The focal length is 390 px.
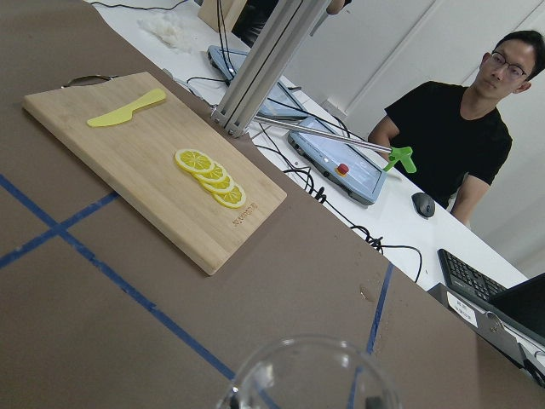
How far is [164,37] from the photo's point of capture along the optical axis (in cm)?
105.5

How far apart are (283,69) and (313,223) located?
0.868ft

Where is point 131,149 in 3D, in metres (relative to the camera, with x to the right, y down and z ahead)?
(-0.195, -0.074, 0.540)

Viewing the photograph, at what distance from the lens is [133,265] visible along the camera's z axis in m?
0.443

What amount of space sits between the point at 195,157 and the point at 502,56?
4.079 feet

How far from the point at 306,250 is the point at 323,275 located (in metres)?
0.047

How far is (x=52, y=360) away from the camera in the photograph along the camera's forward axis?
1.113 feet

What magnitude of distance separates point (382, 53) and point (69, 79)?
2135mm

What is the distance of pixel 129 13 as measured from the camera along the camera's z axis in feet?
3.504

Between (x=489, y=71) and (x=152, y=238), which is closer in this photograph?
(x=152, y=238)

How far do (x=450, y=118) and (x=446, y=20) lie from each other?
3.061 feet

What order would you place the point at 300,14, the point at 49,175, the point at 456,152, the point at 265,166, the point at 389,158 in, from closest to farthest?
the point at 49,175 < the point at 300,14 < the point at 265,166 < the point at 389,158 < the point at 456,152

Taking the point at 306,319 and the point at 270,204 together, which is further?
the point at 270,204

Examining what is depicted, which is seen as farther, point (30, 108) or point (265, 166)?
point (265, 166)

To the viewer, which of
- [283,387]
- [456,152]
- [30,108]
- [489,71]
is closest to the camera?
[283,387]

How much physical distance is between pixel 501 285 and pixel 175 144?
1.054 m

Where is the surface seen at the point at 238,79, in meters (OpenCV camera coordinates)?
(-0.059, -0.210, 0.671)

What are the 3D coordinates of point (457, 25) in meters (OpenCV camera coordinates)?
(1.015, -0.976, 2.164)

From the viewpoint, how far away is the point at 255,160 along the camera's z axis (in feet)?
2.324

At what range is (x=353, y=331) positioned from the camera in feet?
1.861

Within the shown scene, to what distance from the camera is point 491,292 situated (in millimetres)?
1091

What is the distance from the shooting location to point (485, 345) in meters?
0.735

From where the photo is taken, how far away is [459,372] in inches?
25.08
